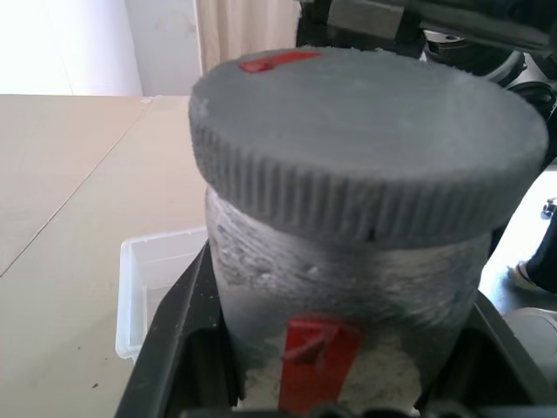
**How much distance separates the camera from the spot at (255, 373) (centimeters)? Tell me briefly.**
Roughly 6.4 centimeters.

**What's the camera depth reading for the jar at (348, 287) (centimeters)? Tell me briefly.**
It's roughly 6.2 centimeters from the lens.

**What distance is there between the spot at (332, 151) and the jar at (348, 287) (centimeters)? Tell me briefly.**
It comes to 2.5 centimeters.

